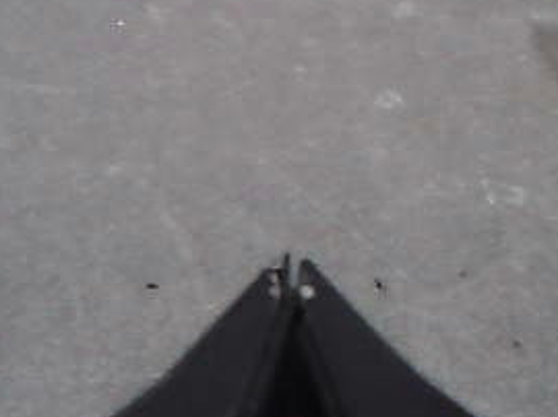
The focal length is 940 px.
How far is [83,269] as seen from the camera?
313 mm

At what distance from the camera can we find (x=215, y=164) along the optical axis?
0.358 meters

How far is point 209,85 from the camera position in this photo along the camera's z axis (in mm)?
403

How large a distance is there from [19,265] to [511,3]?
27.9 cm

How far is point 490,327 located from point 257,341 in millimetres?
198

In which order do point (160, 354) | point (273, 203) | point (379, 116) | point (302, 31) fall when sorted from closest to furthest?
point (160, 354), point (273, 203), point (379, 116), point (302, 31)

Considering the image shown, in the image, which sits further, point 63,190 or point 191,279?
point 63,190

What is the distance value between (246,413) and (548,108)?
32.1 cm

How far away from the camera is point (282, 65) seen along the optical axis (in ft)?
1.362

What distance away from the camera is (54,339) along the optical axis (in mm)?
289

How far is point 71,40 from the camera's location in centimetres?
43.4

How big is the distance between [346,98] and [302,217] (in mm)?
81

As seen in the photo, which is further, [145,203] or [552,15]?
[552,15]

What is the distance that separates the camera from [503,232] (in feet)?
1.068

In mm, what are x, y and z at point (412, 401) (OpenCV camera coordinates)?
(13, 18, 93)

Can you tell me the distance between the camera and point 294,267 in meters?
0.311

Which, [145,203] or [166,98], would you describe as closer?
[145,203]

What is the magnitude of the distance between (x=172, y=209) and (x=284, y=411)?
221 mm

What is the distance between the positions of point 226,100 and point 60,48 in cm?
8.9

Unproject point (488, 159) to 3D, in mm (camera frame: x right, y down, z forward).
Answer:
(81, -19, 360)

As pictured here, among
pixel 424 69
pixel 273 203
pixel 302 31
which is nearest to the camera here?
pixel 273 203

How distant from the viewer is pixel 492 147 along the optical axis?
36.6 centimetres

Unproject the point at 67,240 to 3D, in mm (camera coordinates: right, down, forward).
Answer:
(-72, 11, 324)
